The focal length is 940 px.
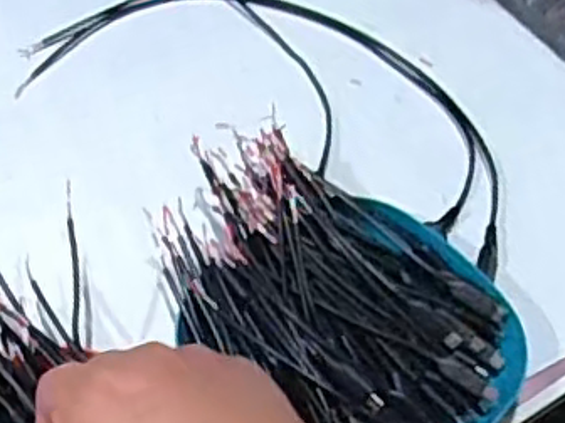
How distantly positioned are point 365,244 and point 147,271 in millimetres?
112

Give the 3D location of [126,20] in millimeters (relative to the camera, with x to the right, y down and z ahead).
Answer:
(-95, -116, 570)

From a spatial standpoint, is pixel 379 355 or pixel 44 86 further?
pixel 44 86

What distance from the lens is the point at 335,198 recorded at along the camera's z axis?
1.494ft

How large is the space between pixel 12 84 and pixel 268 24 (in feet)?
0.513

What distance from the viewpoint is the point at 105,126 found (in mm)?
530

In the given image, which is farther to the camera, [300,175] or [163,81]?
[163,81]

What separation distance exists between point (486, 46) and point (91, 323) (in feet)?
0.918

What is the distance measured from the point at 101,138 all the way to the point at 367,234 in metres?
0.170

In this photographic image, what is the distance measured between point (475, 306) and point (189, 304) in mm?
131

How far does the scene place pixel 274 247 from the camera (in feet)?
1.438

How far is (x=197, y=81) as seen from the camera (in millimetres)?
545

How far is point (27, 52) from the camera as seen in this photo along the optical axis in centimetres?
56.4

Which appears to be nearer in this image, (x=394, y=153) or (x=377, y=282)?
(x=377, y=282)

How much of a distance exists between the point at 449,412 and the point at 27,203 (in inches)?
9.73

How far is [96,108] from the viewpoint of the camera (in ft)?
1.765

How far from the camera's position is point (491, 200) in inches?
19.37

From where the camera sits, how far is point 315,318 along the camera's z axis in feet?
1.391

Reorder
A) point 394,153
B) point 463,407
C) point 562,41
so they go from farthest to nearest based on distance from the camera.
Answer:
point 562,41
point 394,153
point 463,407

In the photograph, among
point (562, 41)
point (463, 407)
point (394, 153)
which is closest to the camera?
point (463, 407)

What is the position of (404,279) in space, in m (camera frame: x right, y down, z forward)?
(0.056, 0.032, 0.441)

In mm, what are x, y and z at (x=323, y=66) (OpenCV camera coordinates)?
(24, -85, 552)

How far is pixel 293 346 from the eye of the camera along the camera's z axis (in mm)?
416
